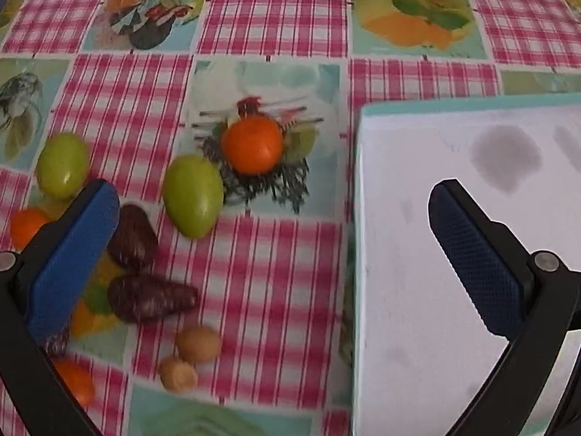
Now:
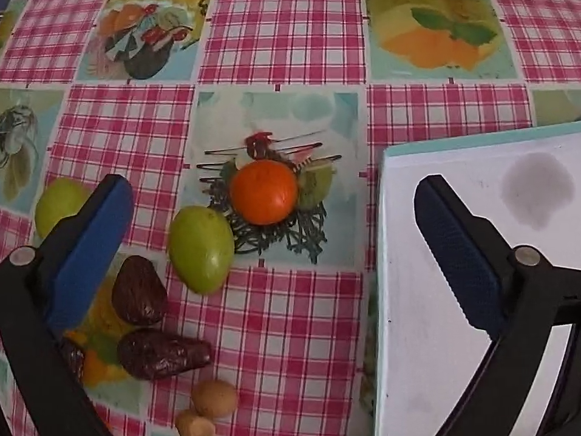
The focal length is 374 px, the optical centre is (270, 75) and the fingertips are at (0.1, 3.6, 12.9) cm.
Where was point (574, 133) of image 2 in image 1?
[539, 107]
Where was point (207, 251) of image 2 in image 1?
[198, 198]
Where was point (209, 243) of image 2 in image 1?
[200, 191]
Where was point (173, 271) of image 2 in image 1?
[165, 218]
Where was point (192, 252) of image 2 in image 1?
[184, 198]
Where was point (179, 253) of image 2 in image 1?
[172, 198]
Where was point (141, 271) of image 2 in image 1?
[135, 218]
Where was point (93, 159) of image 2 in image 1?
[94, 119]
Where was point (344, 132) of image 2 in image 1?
[326, 98]
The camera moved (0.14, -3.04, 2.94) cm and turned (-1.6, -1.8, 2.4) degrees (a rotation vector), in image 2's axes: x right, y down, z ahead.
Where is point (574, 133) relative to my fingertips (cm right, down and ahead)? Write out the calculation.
In image 1: (539, 107)
Lens distortion: too large to triangulate
Estimated depth ≈ 18.9 cm
Right of the camera ≈ 20.6 cm
Down from the camera ≈ 3.9 cm
Offset = (right, down, depth) - fingertips = (20.6, 3.9, 18.9) - (0.1, 3.6, 12.9) = (20.5, 0.3, 6.0) cm
Between the fingers? no
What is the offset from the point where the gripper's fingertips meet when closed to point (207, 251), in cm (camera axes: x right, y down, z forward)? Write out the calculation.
In image 1: (198, 198)
Lens distortion: too large to triangulate
Estimated depth ≈ 18.6 cm
Right of the camera ≈ -3.5 cm
Down from the camera ≈ 9.6 cm
Offset = (right, down, depth) - fingertips = (-3.5, 9.6, 18.6) - (0.1, 3.6, 12.9) = (-3.6, 6.0, 5.7) cm
Between the fingers? no
